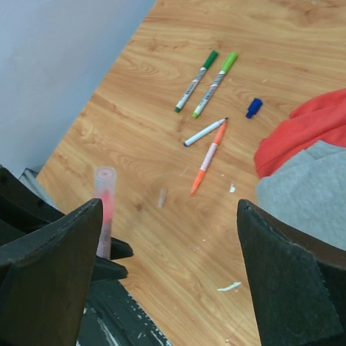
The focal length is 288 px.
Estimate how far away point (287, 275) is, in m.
0.086
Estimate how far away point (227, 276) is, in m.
0.383
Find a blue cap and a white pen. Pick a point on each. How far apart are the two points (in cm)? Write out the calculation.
Blue cap: at (253, 107), depth ≈ 45.1 cm
White pen: at (204, 131), depth ≈ 48.9 cm
Difference in the image plane ≈ 8.0 cm
Depth difference = 48.9 - 45.1 = 3.8 cm
Distance = sqrt(difference in the image plane^2 + depth difference^2) = sqrt(8.0^2 + 3.8^2) = 8.9 cm
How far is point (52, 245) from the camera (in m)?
0.087
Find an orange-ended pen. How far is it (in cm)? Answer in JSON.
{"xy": [207, 159], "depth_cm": 46.2}
